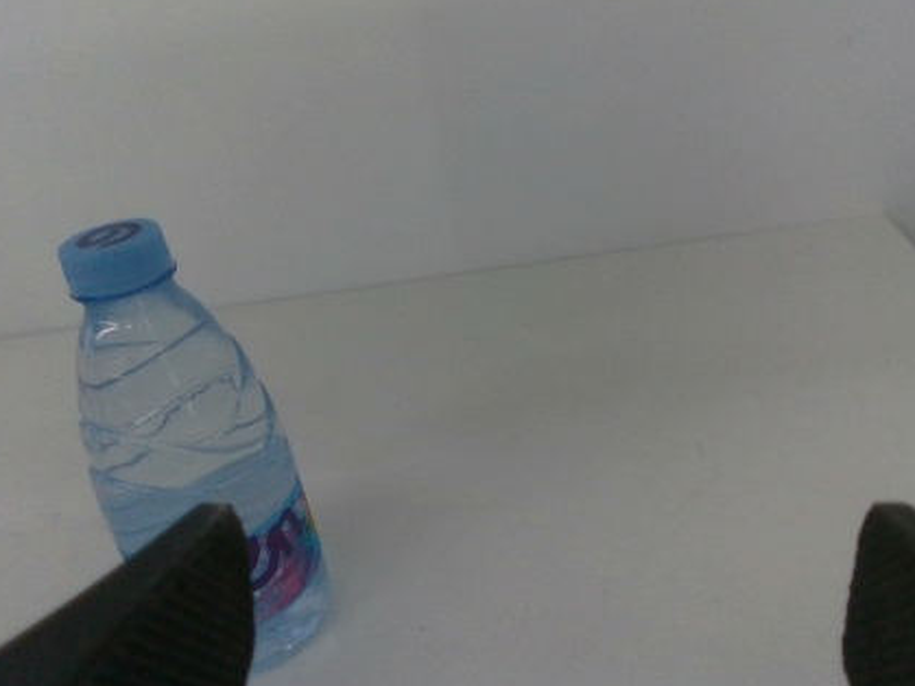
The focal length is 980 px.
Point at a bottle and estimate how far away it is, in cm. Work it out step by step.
Position in the image: (184, 442)
Opposite edges: (93, 482), (273, 410)
Size in pixels = sqrt((273 - 93)**2 + (482 - 410)**2) = 194 px
Physical size ~ 6.2 cm
Distance = focal length * physical size / size in pixels = 980 * 6.2 / 194 = 31.3 cm
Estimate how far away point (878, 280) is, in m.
0.557
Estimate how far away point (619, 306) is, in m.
0.576
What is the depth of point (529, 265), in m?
0.647
